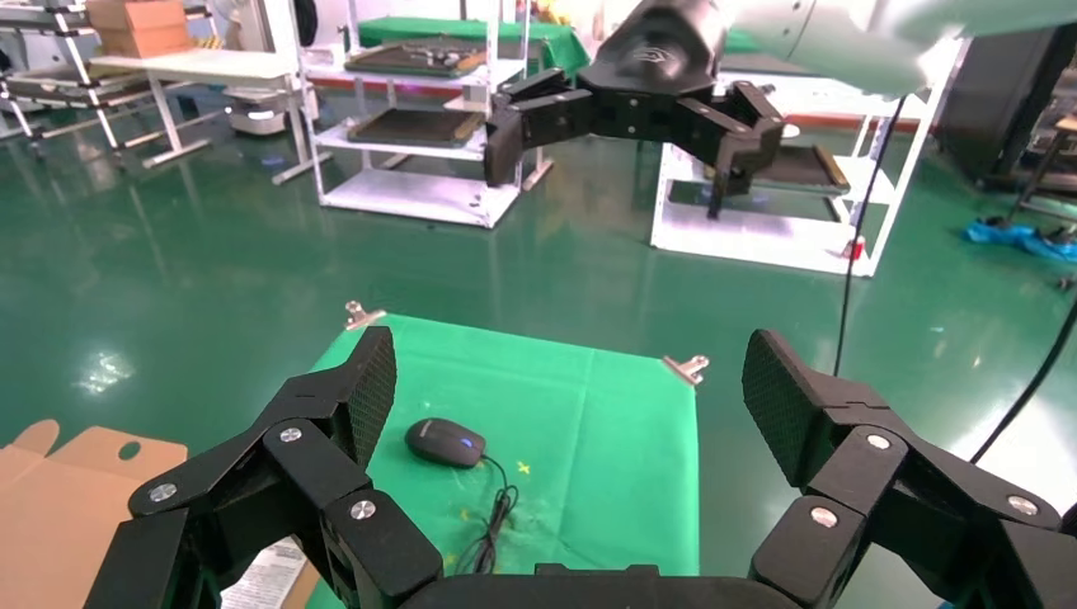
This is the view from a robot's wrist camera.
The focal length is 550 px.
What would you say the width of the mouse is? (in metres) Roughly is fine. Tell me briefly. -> Looks like 0.05 meters.
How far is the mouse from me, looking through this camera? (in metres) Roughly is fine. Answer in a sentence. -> The mouse sits about 0.65 meters away.
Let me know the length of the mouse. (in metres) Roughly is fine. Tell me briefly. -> 0.09 meters end to end.
